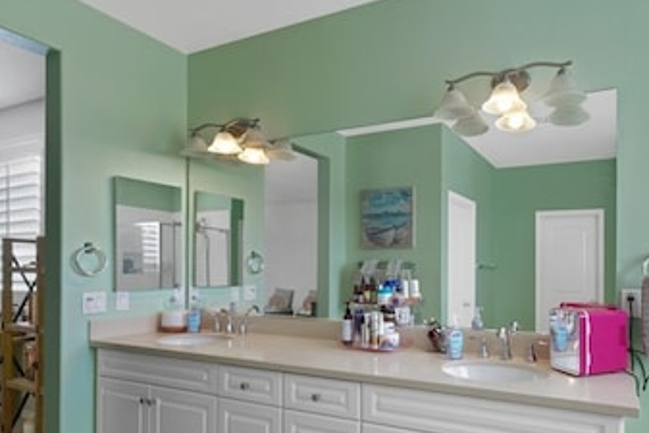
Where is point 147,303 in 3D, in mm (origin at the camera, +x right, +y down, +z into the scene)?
(-979, 540, 2857)

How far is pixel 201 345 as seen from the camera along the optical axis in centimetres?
238

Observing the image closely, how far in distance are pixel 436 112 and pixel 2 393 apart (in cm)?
336

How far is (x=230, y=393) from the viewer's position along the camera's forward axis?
1.93 meters

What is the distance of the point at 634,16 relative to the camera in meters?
1.64

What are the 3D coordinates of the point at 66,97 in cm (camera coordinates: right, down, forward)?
(-119, -54, 263)

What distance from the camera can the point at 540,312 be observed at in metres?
1.74

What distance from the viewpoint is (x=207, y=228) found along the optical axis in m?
3.07

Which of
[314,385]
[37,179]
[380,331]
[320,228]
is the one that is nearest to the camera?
[314,385]

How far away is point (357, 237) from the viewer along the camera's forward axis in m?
2.33

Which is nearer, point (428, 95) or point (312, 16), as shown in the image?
point (428, 95)

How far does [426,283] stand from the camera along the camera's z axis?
206cm

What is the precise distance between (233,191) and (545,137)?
75.1 inches

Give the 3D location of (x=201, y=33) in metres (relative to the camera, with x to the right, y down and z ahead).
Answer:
(-0.63, -0.99, 2.94)

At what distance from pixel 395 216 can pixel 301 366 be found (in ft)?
2.92

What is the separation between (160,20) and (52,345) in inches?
70.5

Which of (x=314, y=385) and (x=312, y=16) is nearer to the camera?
(x=314, y=385)

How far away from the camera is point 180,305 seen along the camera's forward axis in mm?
3001

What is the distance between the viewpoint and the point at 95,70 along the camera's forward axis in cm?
278

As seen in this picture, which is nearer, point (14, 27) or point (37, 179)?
point (14, 27)

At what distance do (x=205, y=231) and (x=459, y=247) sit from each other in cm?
172

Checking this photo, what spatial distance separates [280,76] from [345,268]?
1153mm

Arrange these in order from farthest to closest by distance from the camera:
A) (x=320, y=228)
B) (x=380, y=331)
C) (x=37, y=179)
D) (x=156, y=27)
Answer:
(x=37, y=179) > (x=156, y=27) > (x=320, y=228) > (x=380, y=331)
